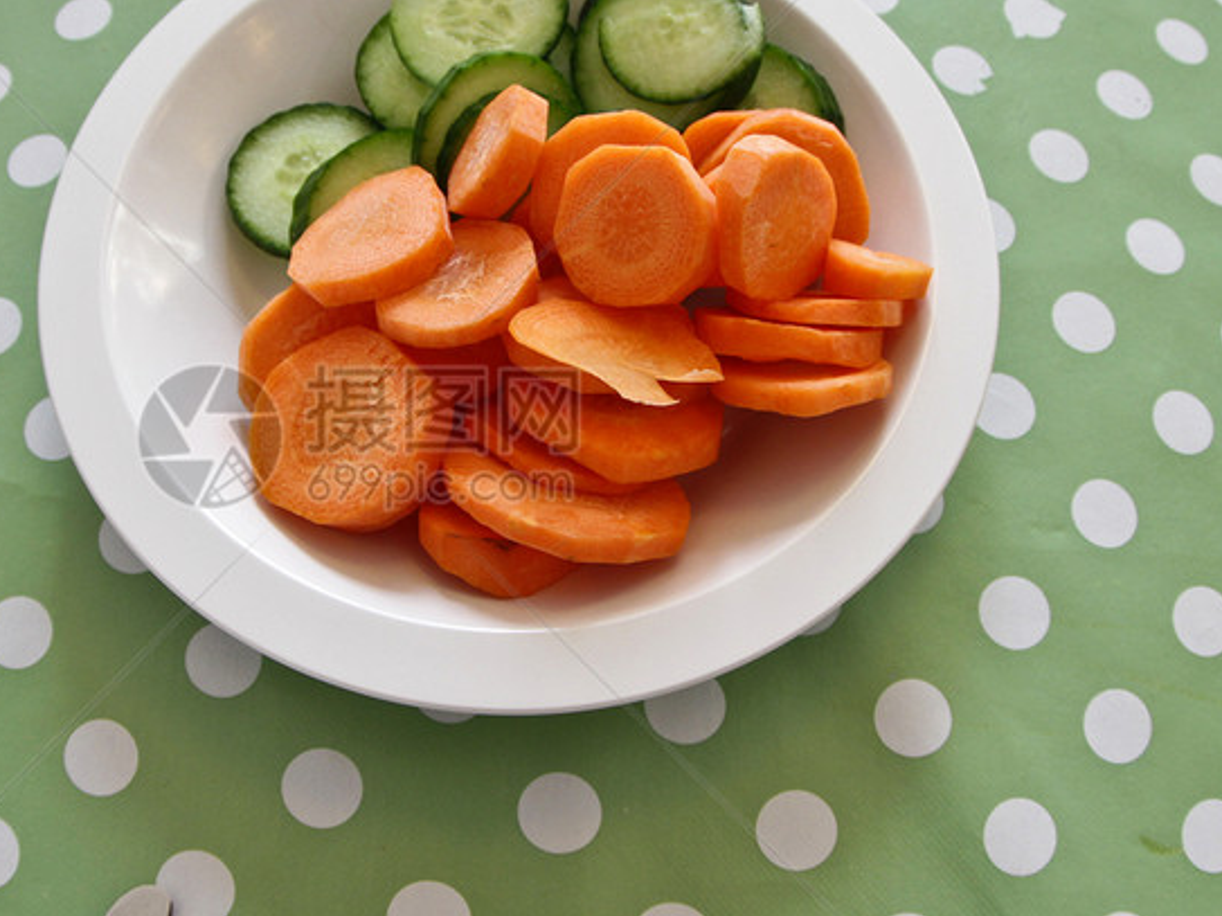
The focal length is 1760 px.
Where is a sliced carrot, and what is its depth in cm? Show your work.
Pixel: (570, 516)
Opposite edges: (442, 478), (683, 539)
Size in pixels = √((683 − 442)² + (539 − 478)²) = 249 px
Real size ≈ 5.7 cm
Distance from the camera = focal length × real size ÷ size in pixels = 1760 × 5.7 ÷ 249 = 40.3 cm
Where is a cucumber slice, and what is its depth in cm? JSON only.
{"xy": [475, 3], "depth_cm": 47.7}
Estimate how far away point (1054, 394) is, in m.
0.462
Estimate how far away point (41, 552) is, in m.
0.456
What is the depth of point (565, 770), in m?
0.420
